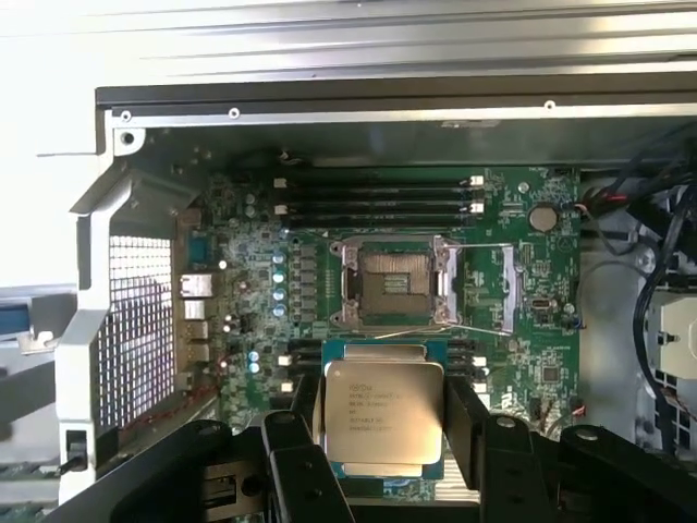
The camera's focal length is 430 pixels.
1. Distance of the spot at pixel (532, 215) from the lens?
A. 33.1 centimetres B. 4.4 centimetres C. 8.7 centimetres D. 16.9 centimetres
A
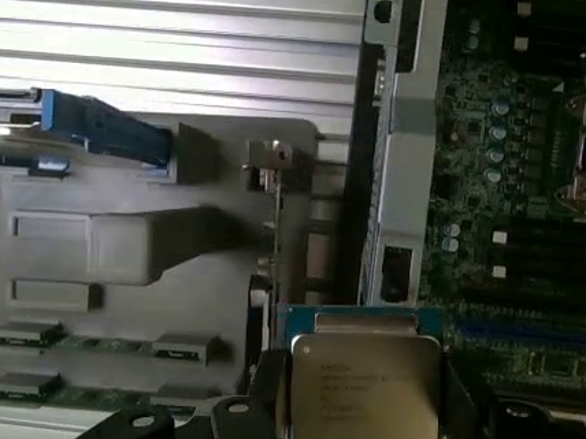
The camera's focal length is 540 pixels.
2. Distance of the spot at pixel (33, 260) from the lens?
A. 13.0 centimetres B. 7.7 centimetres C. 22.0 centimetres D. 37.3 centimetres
D
